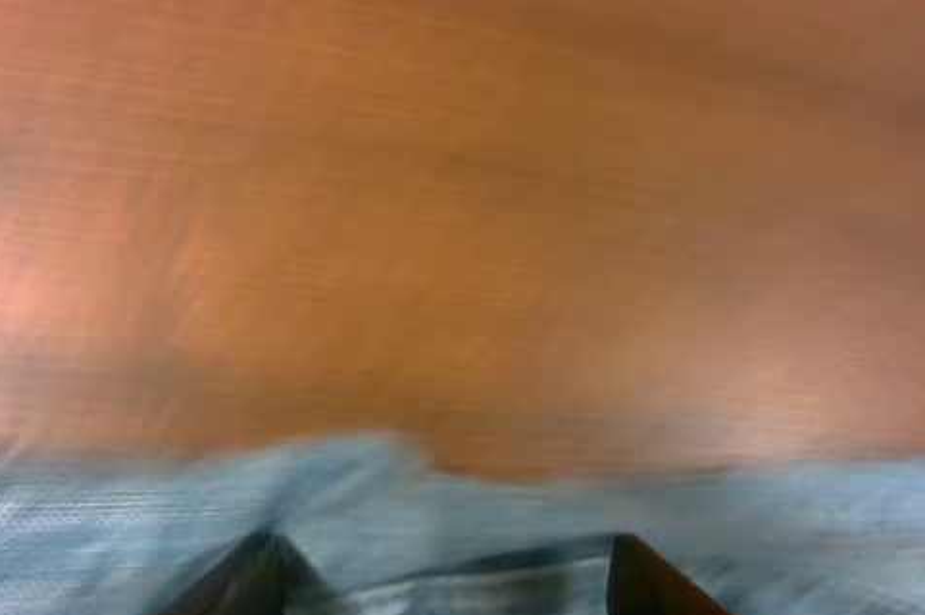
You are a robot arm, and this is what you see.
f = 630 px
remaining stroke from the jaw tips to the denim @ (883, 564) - 5.4 cm
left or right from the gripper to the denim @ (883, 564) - right
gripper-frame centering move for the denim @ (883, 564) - right 11.8 cm; down 5.5 cm
